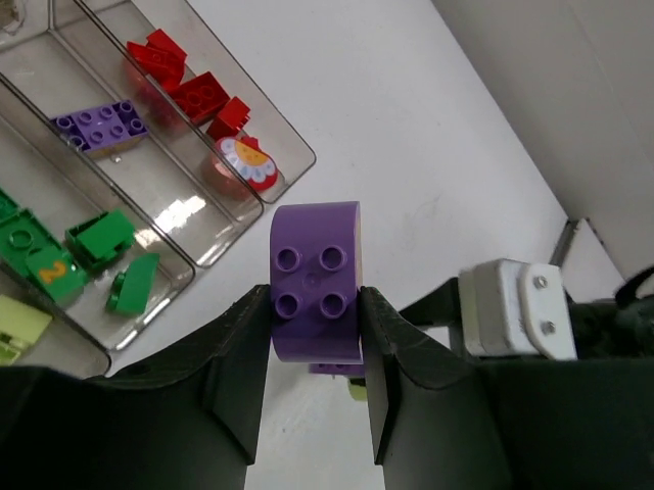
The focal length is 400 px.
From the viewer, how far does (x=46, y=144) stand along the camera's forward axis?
28.3 cm

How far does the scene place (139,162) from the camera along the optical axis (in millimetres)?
341

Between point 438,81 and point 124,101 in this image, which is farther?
point 438,81

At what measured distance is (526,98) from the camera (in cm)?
71.0

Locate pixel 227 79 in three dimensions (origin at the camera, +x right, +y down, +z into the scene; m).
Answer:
(-0.096, -0.161, 0.372)

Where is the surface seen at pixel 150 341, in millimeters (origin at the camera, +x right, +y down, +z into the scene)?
(-142, 72, 316)

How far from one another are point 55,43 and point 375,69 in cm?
36.9

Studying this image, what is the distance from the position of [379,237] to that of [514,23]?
0.47 m

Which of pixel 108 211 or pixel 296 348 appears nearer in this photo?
pixel 296 348

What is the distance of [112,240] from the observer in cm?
26.7

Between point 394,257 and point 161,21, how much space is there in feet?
1.14

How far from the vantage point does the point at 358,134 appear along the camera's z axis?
496mm

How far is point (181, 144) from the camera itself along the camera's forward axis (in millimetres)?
345

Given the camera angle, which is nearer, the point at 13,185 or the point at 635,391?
the point at 635,391

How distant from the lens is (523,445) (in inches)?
1.24

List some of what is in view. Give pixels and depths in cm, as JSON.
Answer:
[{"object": "purple lego", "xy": [315, 274], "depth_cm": 13.8}, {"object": "containers", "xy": [296, 153], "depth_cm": 38.2}]

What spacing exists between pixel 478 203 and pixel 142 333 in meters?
0.50

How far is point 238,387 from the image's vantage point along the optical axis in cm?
9.4
